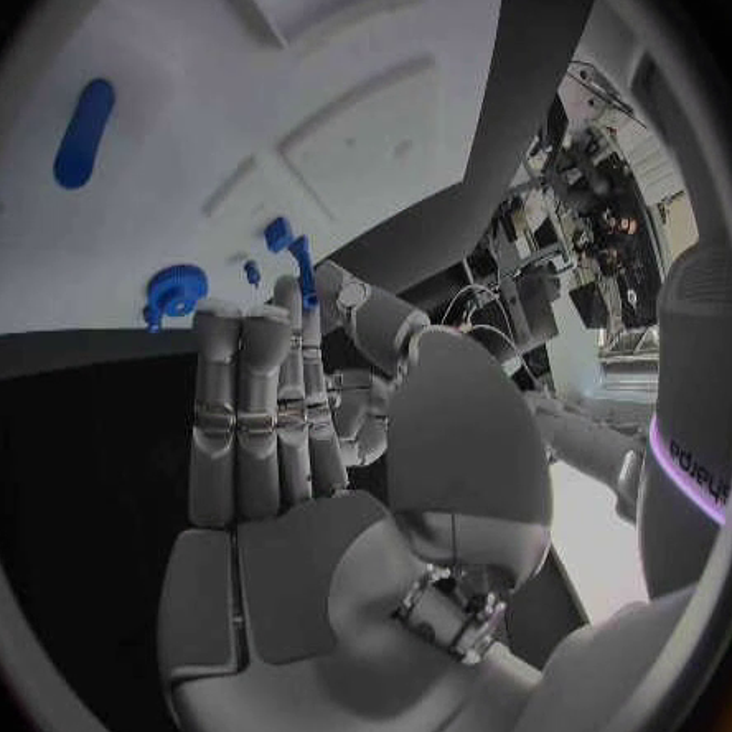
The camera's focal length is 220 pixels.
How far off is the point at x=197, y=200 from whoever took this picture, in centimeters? 11 cm.
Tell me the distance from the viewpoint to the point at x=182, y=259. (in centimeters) 14 cm.
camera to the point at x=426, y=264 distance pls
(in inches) 21 in.
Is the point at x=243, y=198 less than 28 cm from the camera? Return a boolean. True
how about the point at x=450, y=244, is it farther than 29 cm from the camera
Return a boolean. True
